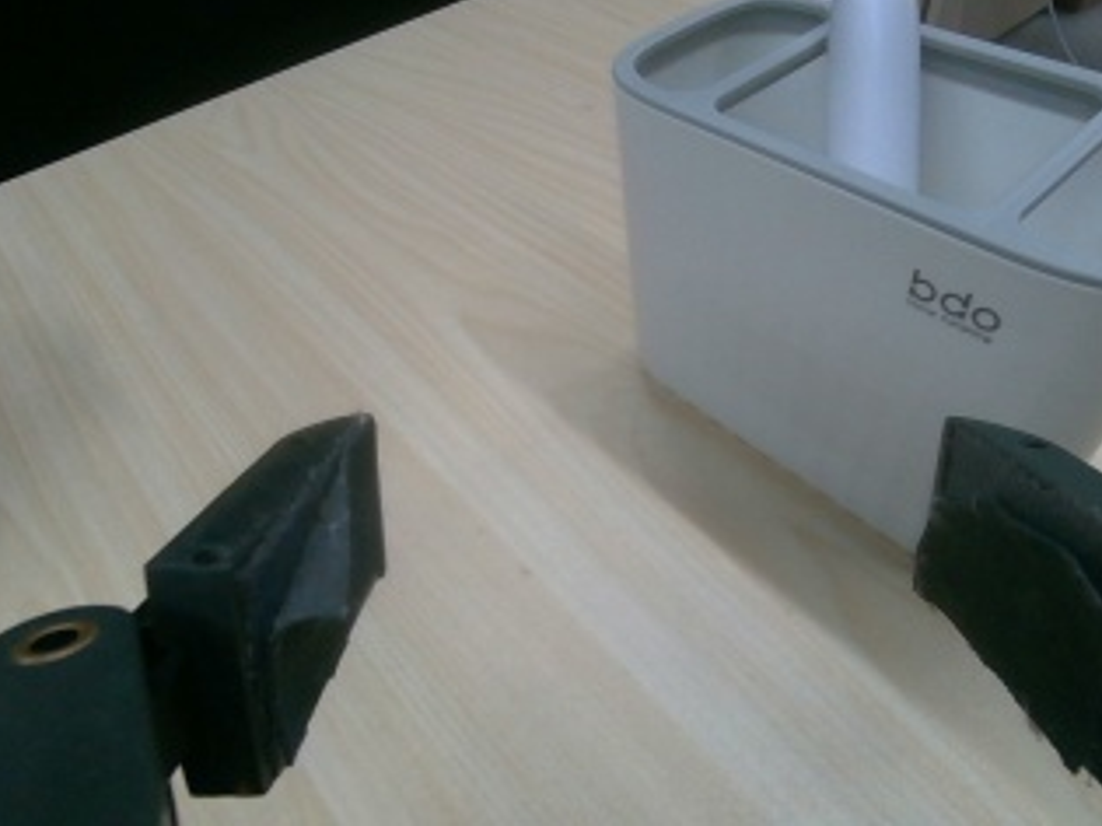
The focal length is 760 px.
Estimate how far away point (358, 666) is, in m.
0.217
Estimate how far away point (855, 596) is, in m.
0.219
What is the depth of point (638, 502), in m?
0.246
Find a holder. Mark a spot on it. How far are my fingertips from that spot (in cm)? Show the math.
Where the fingertips would meet: pixel (643, 450), depth ≈ 11.2 cm
Holder: pixel (893, 316), depth ≈ 16.9 cm
Forward = object depth - fingertip depth = 16.9 - 11.2 = 5.7 cm
Right of the fingertips ≈ 6.0 cm
Down from the fingertips ≈ -2.6 cm
Distance = sqrt(forward^2 + right^2 + down^2) = sqrt(5.7^2 + 6.0^2 + (-2.6)^2) = 8.7 cm
